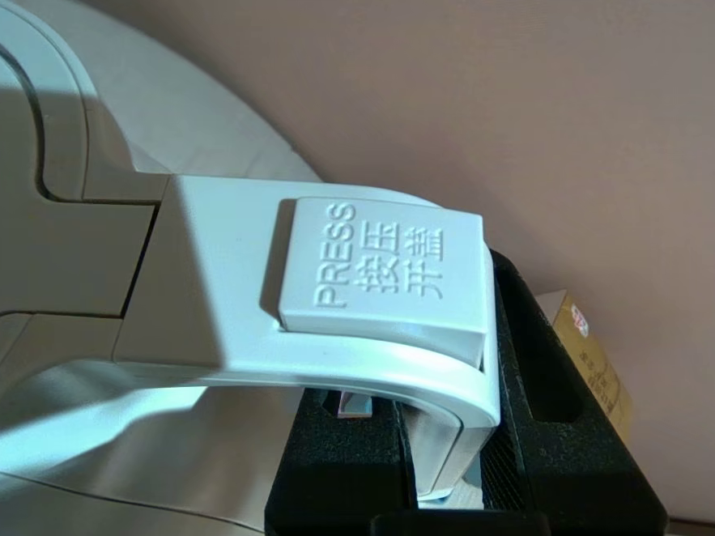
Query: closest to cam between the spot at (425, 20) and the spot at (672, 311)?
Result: spot at (425, 20)
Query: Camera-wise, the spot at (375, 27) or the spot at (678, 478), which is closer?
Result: spot at (375, 27)
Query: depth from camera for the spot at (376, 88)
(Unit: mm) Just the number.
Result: 388
